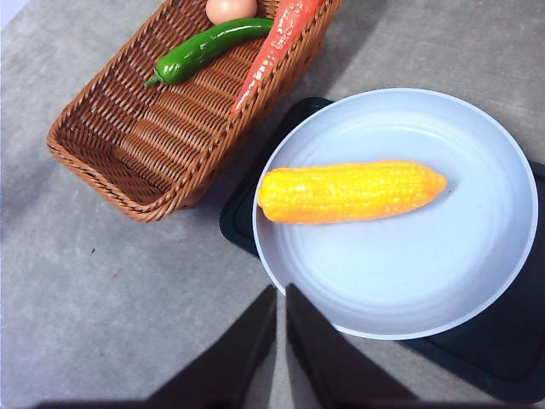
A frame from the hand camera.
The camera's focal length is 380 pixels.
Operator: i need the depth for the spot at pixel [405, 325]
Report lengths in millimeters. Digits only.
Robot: 250
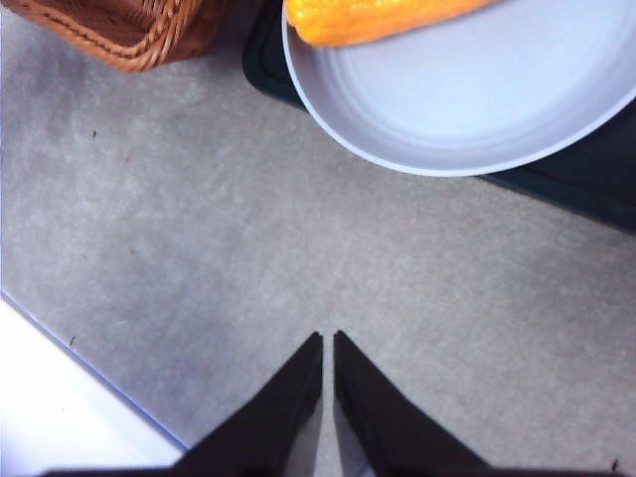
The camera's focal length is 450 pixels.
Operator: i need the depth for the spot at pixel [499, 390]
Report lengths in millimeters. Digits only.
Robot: 225
